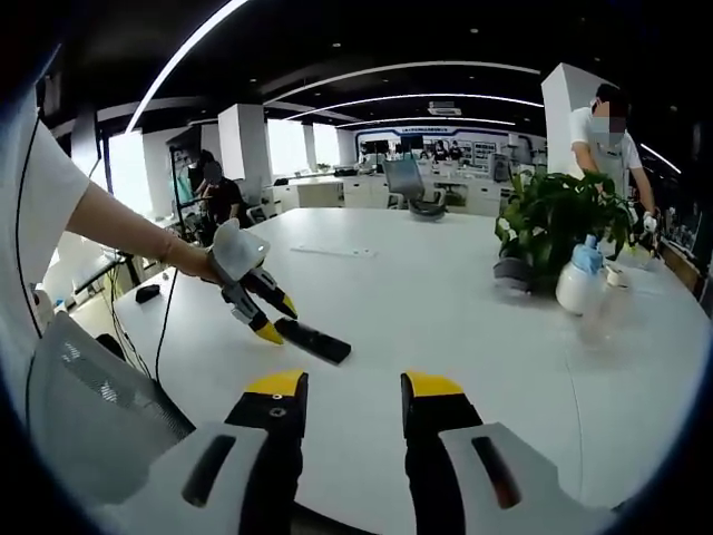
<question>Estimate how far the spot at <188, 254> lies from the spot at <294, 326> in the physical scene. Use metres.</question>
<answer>0.22 metres</answer>
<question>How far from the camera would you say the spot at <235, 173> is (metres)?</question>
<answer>4.03 metres</answer>
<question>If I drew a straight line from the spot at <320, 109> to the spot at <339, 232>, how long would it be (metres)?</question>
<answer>5.66 metres</answer>
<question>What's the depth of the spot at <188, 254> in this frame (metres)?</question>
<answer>0.29 metres</answer>
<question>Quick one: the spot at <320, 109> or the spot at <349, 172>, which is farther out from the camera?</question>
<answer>the spot at <320, 109></answer>
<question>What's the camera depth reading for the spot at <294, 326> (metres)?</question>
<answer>0.40 metres</answer>
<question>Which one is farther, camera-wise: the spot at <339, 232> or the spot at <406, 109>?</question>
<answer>the spot at <406, 109></answer>
